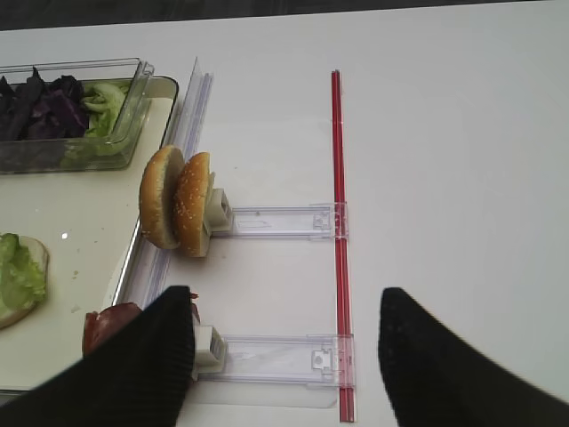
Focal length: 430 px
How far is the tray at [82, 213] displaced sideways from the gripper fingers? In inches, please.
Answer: 7.9 in left
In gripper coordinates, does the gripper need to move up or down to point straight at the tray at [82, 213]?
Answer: down
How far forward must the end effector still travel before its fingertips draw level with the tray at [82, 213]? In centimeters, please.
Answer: 29.8 cm
